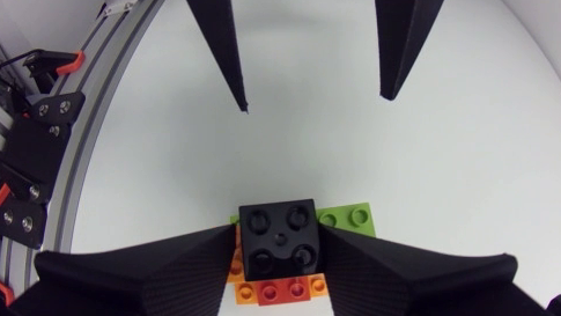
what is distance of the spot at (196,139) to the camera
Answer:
About 9.1 inches.
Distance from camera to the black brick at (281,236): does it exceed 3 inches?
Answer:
Yes.
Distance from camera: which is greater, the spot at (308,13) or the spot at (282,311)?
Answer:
The spot at (308,13).
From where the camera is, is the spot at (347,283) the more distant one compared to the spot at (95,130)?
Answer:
No.
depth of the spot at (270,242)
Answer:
About 5.1 inches.
